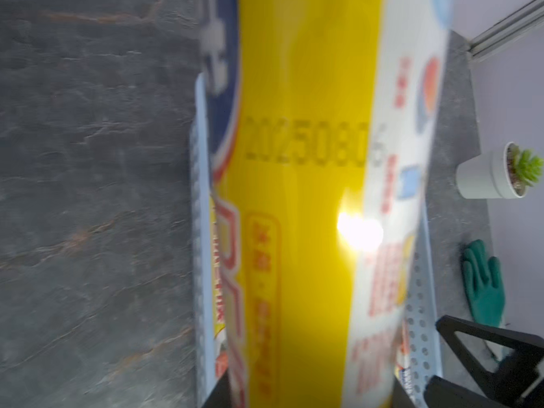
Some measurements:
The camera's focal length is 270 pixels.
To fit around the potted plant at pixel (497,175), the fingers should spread 7.7 cm.
